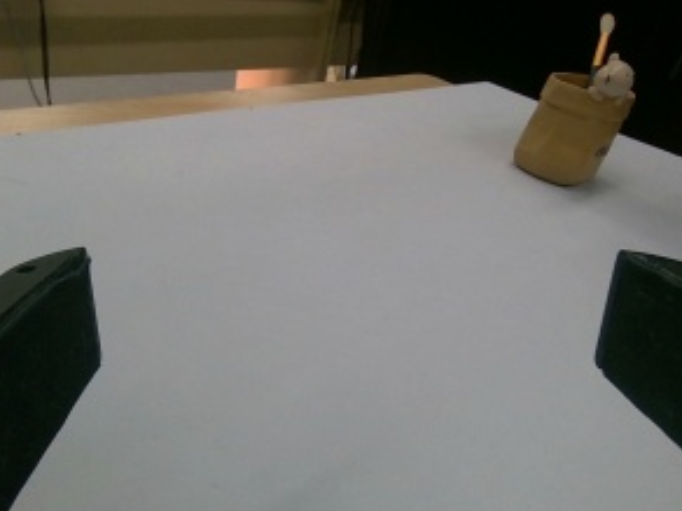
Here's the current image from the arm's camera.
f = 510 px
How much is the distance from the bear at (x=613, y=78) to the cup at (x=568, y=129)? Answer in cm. 4.8
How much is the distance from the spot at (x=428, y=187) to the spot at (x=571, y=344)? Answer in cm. 16.7
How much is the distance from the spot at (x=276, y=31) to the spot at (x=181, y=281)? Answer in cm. 178.5
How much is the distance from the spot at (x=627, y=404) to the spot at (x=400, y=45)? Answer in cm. 153.6
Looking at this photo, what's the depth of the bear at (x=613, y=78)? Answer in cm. 39.8
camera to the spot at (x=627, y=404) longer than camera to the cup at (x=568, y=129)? no
